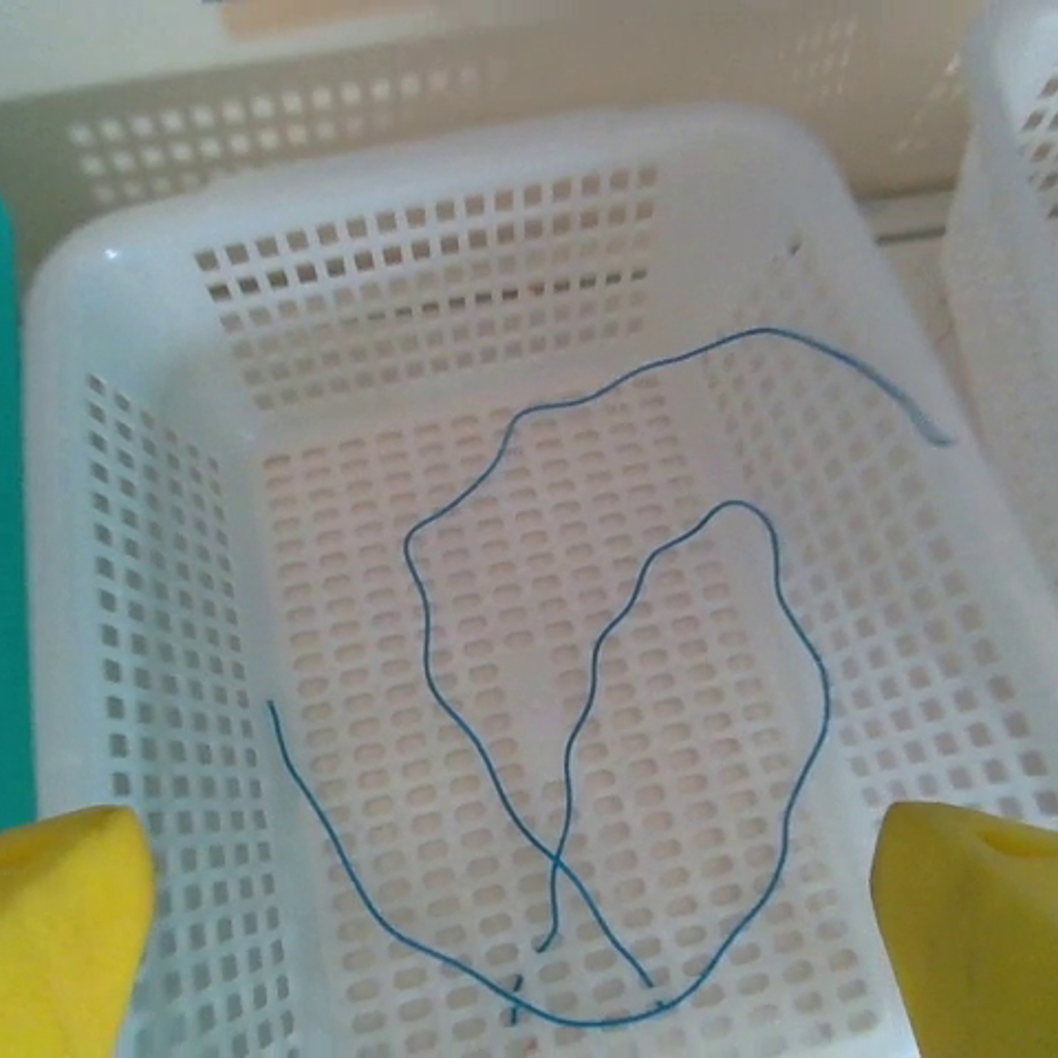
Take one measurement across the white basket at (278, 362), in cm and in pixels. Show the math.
True size ≈ 27.1 cm
Edges: (35, 608), (1037, 573)
Apparent size = sqrt((1037 - 35)^2 + (608 - 573)^2) = 1003 px
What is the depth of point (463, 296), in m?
0.33
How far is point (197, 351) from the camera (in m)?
0.31
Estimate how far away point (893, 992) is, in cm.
28.4
